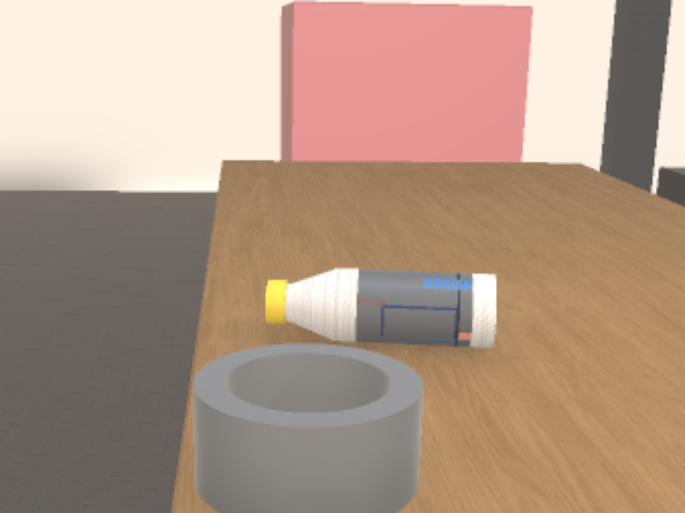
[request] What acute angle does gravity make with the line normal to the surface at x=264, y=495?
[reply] 90 deg
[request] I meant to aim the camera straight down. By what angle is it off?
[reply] 76 deg
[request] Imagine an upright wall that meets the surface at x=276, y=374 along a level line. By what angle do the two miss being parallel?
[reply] 0 deg
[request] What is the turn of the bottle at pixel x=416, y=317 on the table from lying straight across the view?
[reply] 4 deg
